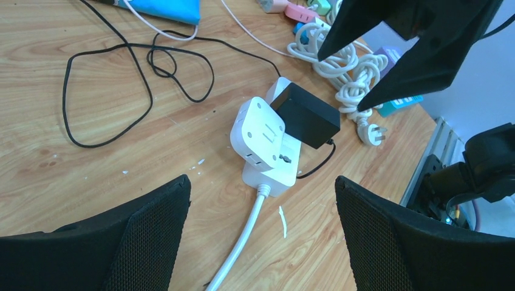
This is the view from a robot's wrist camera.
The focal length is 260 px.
the plug seen at 370,131 lateral side vs the fingertips	Right
forward distance from fingertips along the approach axis to the plug seen at 370,131	204 millimetres
